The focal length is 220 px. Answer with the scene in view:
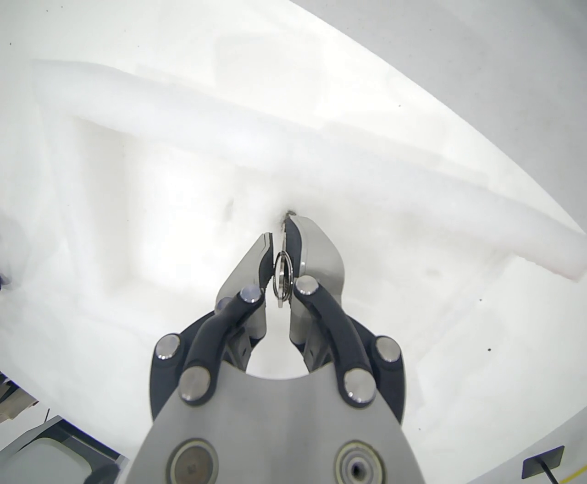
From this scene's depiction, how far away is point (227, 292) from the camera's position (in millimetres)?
91

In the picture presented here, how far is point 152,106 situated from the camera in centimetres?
15.3

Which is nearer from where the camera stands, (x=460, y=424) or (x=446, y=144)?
(x=446, y=144)

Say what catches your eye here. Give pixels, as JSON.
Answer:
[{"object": "key", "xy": [278, 275]}]

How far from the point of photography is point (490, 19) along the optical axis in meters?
0.544

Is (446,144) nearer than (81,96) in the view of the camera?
Yes

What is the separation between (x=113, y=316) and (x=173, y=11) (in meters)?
0.270

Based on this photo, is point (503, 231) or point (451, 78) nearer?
point (503, 231)

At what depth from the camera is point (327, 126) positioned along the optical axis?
141 mm

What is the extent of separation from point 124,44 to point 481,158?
0.255 meters

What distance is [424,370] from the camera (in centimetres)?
19.0

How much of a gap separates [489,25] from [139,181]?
3.282ft

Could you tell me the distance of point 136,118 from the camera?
0.516 feet

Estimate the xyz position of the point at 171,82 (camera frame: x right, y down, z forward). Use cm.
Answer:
(-7.9, -10.5, 14.6)

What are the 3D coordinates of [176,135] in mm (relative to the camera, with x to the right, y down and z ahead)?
(-78, -71, 155)

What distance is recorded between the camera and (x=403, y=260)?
15.7 centimetres

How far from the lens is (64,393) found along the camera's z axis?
28.8 cm

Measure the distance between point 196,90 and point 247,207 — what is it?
0.284ft
